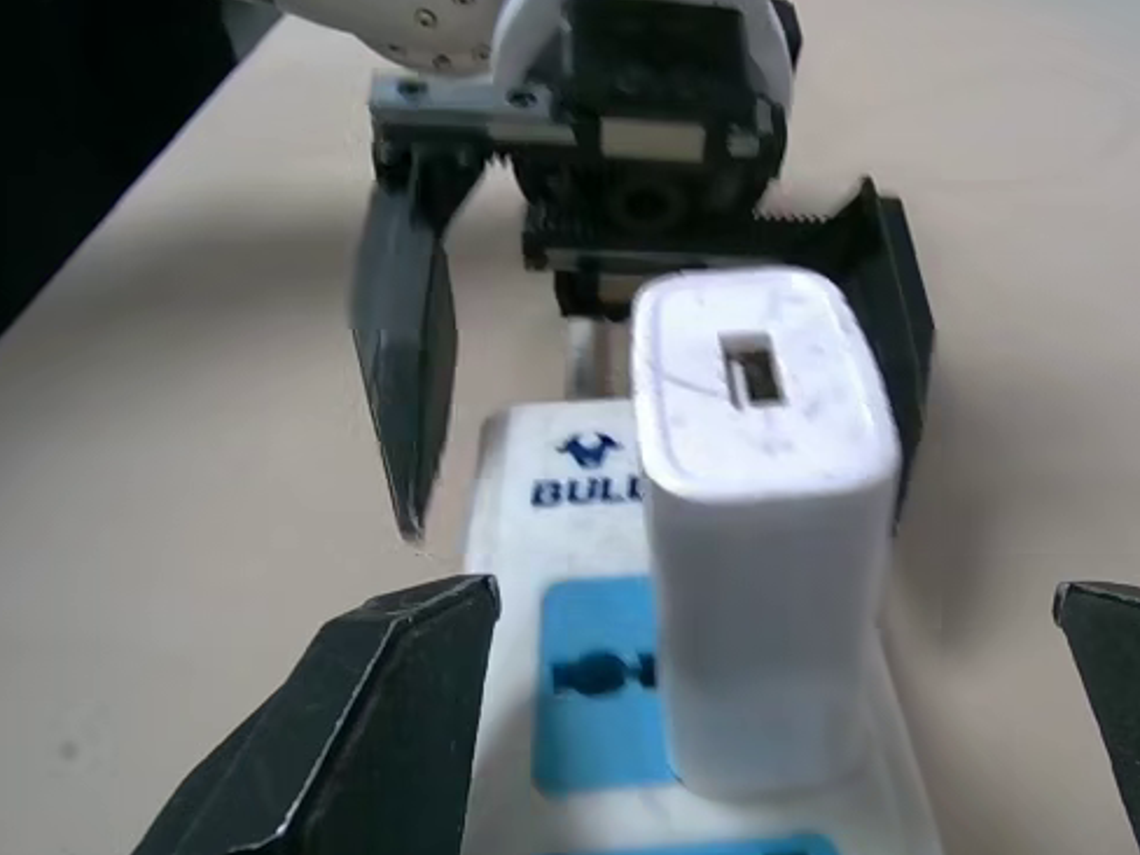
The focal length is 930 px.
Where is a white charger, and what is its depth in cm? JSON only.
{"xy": [767, 433], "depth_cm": 8.4}
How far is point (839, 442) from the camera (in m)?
0.08
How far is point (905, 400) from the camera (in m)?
0.16
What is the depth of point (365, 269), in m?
0.16
